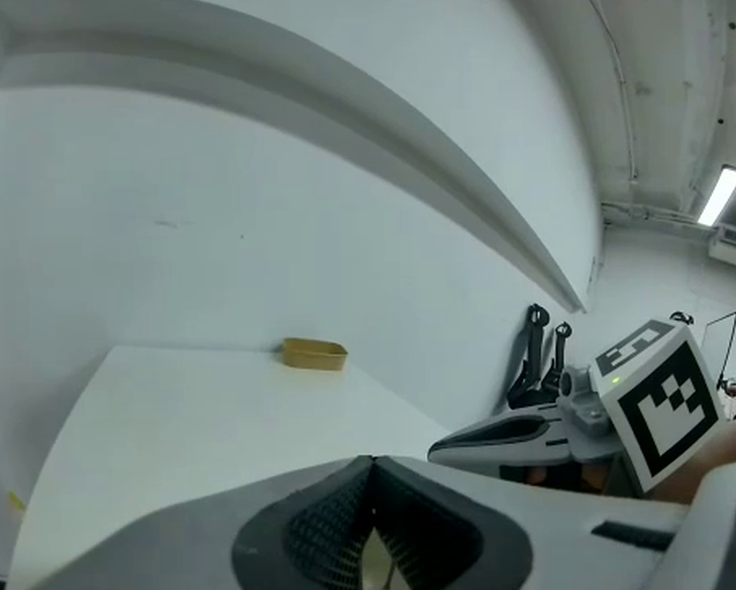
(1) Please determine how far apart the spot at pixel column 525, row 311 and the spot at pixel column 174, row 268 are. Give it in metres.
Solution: about 2.088 m
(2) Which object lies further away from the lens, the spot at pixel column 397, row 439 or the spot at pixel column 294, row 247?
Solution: the spot at pixel column 294, row 247
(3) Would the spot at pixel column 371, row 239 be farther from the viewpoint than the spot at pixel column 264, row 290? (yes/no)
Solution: yes
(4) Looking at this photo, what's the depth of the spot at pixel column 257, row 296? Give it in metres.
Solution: about 0.607 m
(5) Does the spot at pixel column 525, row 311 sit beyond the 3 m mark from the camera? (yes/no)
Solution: no
